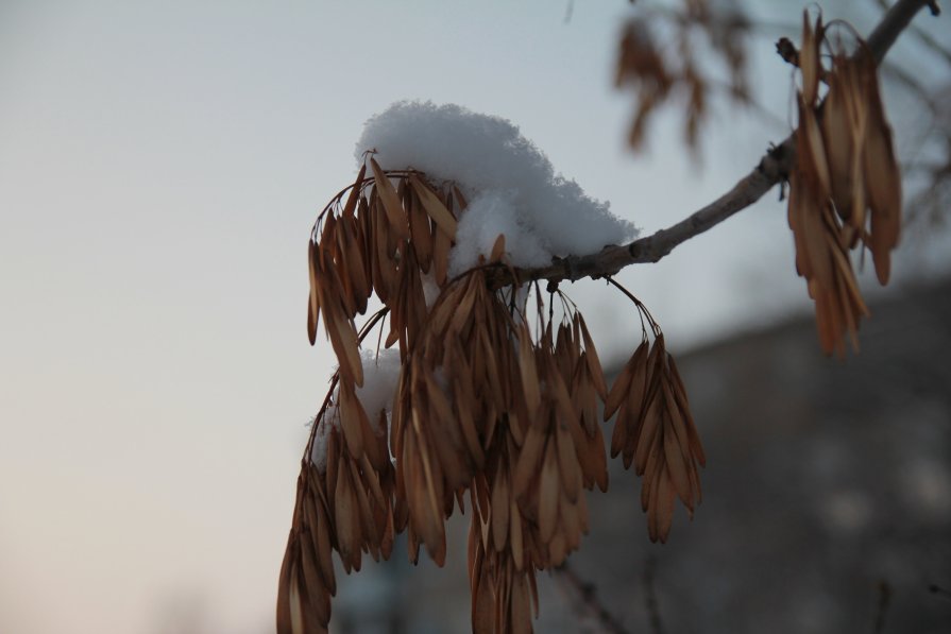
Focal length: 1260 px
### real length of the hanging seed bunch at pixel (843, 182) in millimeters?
96 mm.

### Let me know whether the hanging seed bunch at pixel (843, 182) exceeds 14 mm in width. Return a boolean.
True

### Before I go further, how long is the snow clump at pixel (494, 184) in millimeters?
103 mm.

